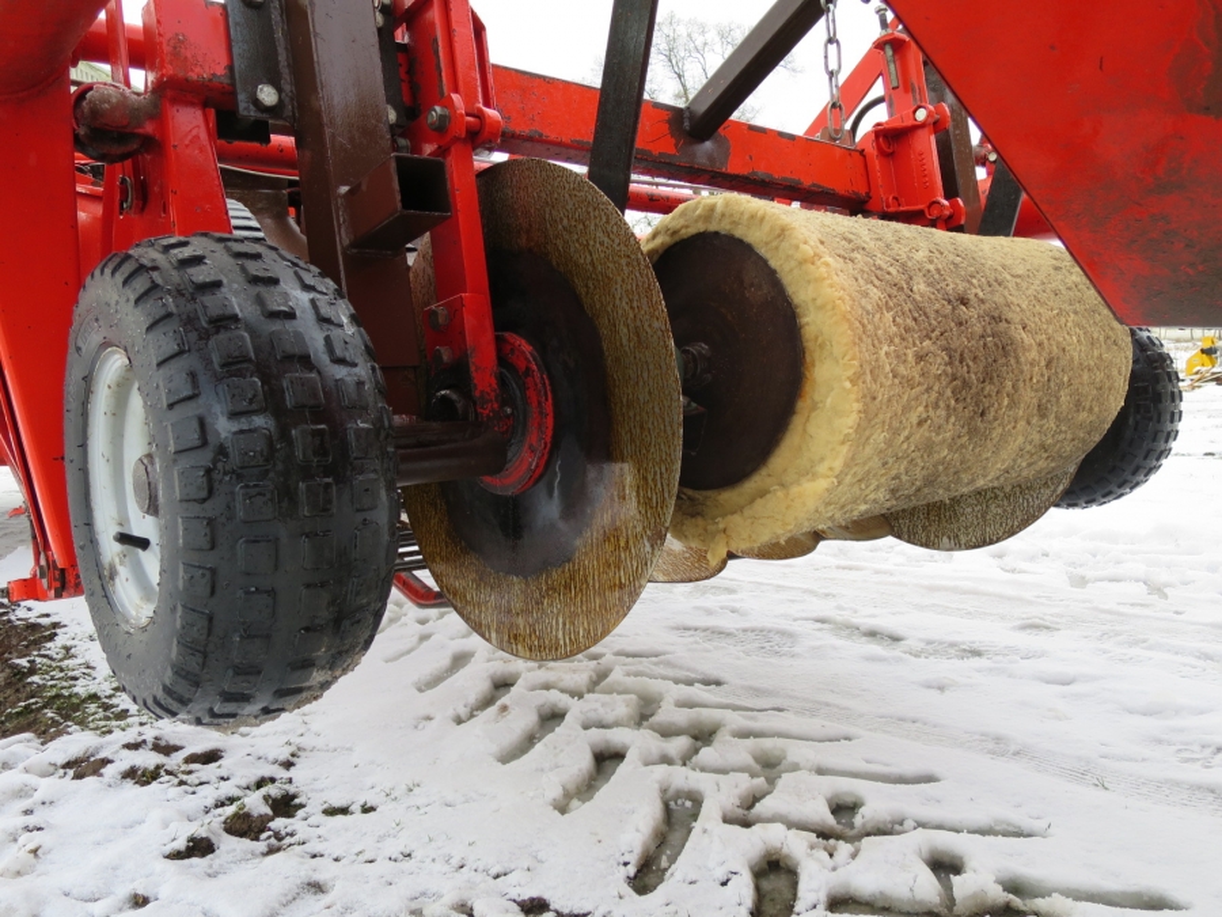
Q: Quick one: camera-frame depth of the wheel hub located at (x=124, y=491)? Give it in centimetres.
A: 94.0 cm
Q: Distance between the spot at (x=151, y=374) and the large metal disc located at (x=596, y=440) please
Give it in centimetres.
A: 39.7 cm
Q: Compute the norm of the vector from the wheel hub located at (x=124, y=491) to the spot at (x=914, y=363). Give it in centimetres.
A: 68.1 cm
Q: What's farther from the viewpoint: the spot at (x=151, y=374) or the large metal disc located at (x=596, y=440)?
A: the large metal disc located at (x=596, y=440)
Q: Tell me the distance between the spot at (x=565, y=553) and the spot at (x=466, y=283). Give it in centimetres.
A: 27.0 cm
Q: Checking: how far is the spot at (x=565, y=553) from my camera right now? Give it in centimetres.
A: 106.6 cm
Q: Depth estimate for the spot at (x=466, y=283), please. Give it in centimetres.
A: 102.6 cm
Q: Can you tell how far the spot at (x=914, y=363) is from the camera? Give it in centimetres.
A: 96.3 cm
